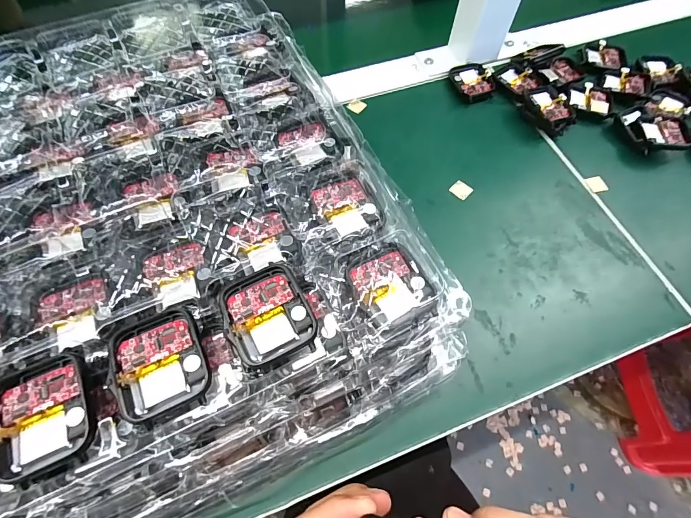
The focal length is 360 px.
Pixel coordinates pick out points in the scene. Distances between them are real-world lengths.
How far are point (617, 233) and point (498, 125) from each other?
0.461 feet

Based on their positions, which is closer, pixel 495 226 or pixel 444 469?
pixel 495 226

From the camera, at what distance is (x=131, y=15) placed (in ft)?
0.858

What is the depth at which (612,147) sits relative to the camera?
34.0 centimetres

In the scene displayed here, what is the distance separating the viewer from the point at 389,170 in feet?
1.061

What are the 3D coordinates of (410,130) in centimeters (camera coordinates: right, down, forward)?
(6.3, -12.4, 34.9)

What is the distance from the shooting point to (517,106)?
1.169 ft

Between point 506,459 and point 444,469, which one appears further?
point 506,459

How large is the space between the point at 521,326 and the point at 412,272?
0.403 ft

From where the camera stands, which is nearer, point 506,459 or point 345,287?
point 345,287

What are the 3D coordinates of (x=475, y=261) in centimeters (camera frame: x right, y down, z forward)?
(10.2, 0.2, 28.5)

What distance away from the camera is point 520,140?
338 millimetres

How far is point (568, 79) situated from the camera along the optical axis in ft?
1.199

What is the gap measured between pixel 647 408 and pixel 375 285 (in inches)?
37.76

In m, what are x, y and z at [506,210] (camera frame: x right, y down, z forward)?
(0.135, -0.041, 0.303)

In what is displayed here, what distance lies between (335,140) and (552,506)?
97.8 cm

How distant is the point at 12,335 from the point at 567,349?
1.071 ft

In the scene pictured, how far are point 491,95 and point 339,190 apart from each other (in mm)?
239

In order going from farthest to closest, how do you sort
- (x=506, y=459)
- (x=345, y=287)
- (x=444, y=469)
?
(x=506, y=459) > (x=444, y=469) > (x=345, y=287)

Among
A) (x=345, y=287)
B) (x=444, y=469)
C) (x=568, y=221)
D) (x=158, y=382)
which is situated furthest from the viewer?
(x=444, y=469)

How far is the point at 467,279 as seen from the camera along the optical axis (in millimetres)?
278

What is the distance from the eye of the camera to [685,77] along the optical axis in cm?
35.8

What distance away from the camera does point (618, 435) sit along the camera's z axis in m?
0.881
